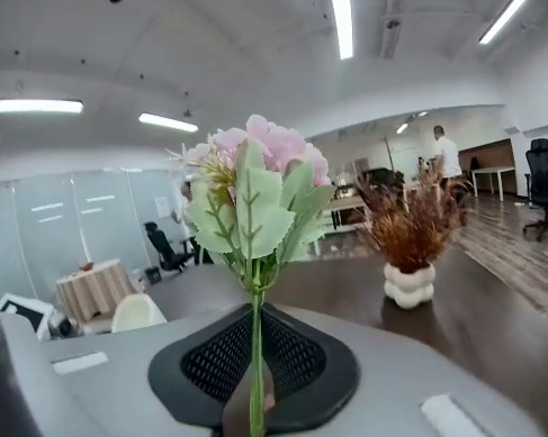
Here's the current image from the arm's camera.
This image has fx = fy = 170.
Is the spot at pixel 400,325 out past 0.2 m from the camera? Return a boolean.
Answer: True
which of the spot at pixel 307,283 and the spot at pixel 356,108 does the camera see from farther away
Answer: The spot at pixel 356,108
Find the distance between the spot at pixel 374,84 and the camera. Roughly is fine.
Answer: 2.6 m
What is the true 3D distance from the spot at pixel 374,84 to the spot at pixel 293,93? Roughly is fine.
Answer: 1.7 m
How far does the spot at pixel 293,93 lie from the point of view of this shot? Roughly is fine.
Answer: 3.2 m
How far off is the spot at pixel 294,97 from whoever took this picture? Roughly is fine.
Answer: 3.2 m
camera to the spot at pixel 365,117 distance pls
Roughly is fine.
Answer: 2.8 m
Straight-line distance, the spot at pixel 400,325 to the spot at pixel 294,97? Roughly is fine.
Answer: 4.1 m
